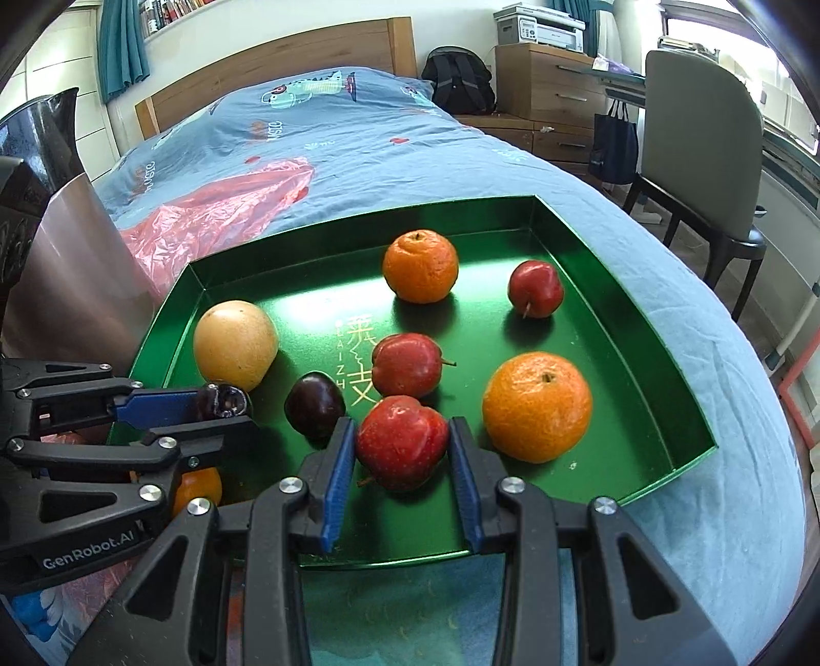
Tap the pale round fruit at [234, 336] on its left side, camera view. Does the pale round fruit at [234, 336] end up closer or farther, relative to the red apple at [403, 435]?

closer

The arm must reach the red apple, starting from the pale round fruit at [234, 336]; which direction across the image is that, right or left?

right

